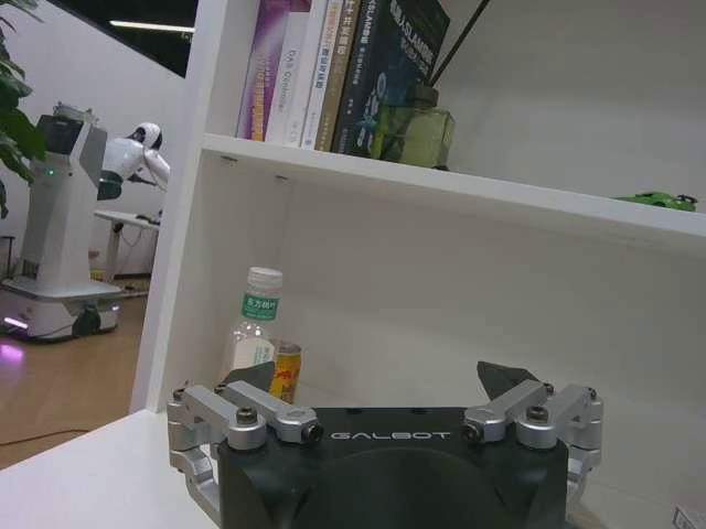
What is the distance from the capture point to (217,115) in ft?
1.67

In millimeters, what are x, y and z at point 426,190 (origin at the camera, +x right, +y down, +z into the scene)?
(75, -83, 450)

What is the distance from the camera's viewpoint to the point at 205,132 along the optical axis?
0.50 m

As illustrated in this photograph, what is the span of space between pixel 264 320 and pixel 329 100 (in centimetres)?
26.5

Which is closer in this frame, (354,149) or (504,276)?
(354,149)

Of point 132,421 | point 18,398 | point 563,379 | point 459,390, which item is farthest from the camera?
point 18,398

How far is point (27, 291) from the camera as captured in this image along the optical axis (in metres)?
2.35

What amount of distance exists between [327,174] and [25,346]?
2.61 metres

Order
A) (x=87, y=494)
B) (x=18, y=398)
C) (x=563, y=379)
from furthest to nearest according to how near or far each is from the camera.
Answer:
(x=18, y=398) > (x=563, y=379) > (x=87, y=494)

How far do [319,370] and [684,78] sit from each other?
25.61 inches

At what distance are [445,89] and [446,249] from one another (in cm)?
23.7

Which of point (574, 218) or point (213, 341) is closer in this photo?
point (574, 218)

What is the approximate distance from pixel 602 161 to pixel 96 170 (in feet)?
8.82

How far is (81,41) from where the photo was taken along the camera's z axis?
11.309 ft

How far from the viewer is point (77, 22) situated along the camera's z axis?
132.97 inches

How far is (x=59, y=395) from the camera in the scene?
1942 millimetres

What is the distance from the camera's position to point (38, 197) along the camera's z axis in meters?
2.38

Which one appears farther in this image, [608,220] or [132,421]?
[132,421]

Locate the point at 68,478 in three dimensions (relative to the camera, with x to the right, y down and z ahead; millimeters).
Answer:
(-255, 187, 385)

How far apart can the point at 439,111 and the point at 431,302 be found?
0.906 ft

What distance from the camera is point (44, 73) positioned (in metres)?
3.25

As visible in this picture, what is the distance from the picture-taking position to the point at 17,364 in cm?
213.5

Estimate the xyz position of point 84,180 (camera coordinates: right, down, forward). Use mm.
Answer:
(-1526, -511, 2437)
